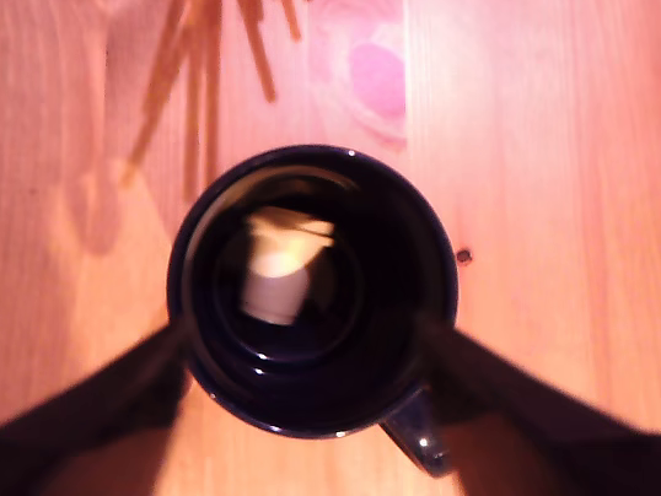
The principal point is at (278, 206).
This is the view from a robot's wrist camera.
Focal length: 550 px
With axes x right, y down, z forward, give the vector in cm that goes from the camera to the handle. 4.3, 7.1, 16.7
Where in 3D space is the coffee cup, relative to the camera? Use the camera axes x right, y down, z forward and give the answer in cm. 1.3, 3.3, 22.0
